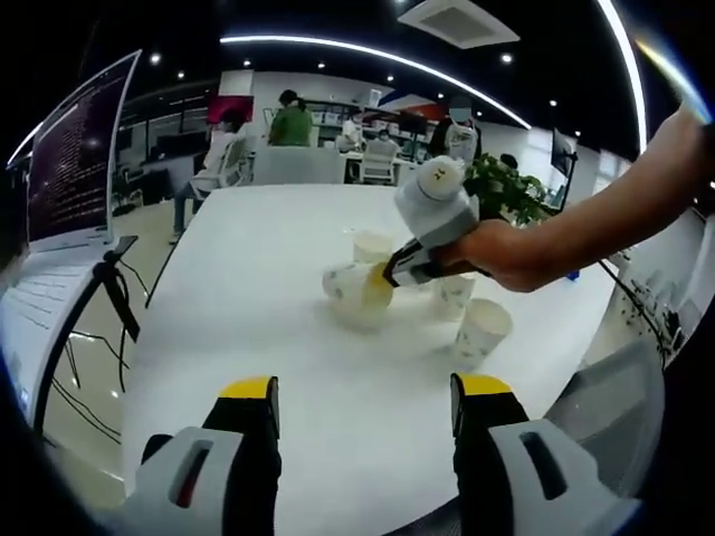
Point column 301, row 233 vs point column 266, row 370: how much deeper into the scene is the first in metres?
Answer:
0.345 metres.
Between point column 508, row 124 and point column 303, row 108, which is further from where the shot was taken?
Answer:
Point column 508, row 124.
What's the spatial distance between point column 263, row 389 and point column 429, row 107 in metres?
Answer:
6.055 metres.
